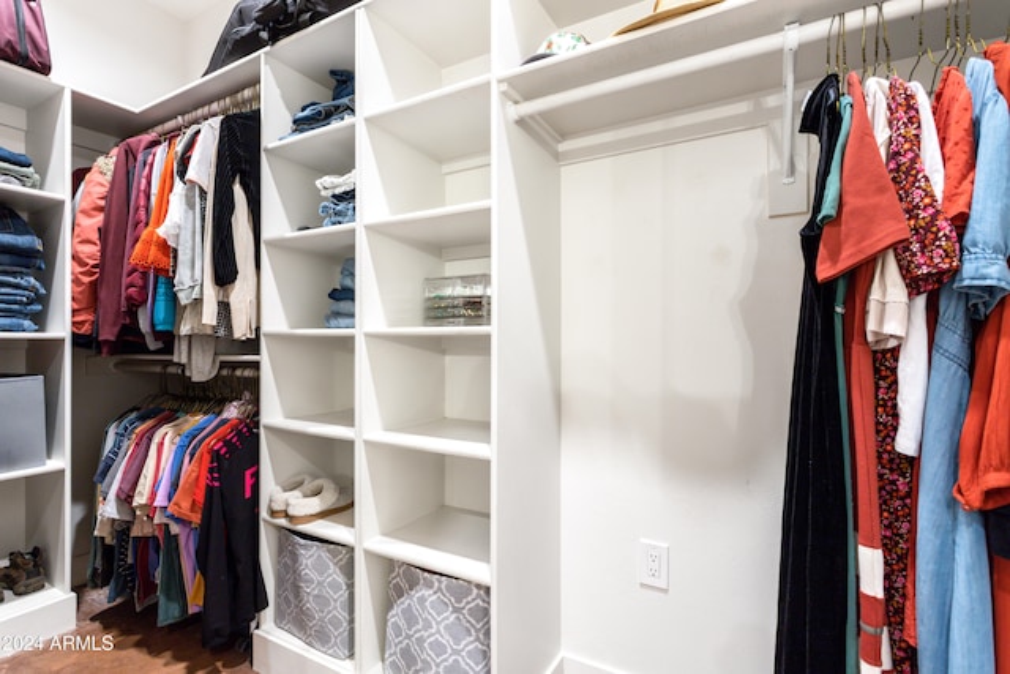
Q1. Can you see whether the white closet shelf at pixel 166,103 or the pair of shoes at pixel 308,499 is farther from the camera?
A1. It would be the white closet shelf.

Q2. Quick check: how far is the white closet shelf at pixel 166,103 from the wooden closet rod at pixel 212,111?
A2. Just about 0.8 feet.

Q3. The metal closet rod at pixel 180,370 or the fabric storage bin at pixel 316,592, farther from camera?
A3. The metal closet rod is farther.

Q4. In this picture, how far from the camera is the wooden closet rod at pixel 212,111?
A4. About 7.4 feet from the camera.

Q5. If you measured from the camera, would the spot at pixel 433,564 or the spot at pixel 906,310 be closer?
A5. The spot at pixel 906,310, I think.

Q6. Verify: the spot at pixel 98,401 has smaller depth from the camera than the spot at pixel 311,531. Answer yes or no.
A6. no

